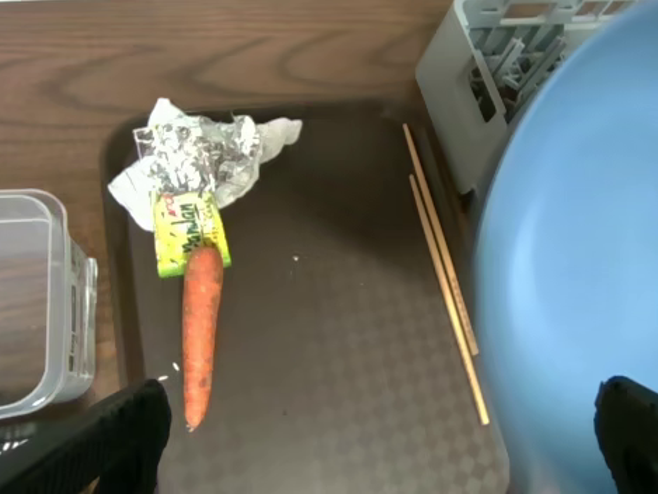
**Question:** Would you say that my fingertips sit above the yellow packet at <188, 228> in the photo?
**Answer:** no

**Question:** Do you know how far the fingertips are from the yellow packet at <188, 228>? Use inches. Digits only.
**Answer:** 12.8

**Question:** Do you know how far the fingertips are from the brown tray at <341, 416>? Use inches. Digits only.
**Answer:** 11.6

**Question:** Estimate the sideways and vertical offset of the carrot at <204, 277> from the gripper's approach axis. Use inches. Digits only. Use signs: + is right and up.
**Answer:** (-5.5, -4.2)

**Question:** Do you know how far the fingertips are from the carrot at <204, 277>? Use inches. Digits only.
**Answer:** 11.5

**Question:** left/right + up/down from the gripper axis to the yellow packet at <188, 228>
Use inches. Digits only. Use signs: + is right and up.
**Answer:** (-6.3, -3.3)

